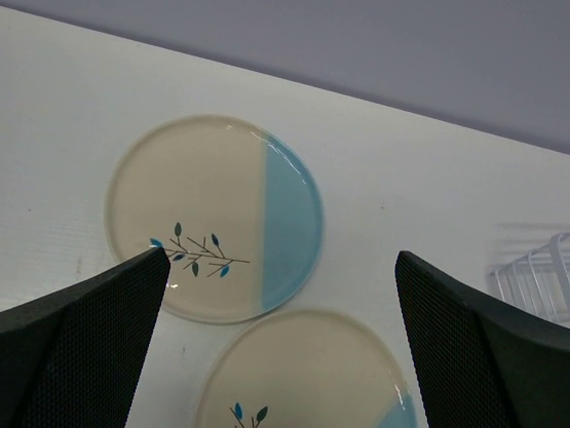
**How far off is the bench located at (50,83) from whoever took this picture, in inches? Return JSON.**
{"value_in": 15.2}

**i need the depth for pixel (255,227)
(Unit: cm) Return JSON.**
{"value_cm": 39.9}

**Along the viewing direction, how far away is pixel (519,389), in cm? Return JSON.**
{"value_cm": 6.6}

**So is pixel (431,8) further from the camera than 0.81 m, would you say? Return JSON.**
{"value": false}

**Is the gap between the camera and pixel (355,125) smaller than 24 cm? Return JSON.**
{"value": false}

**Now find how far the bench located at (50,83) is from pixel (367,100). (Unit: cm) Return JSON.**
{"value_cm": 35.6}

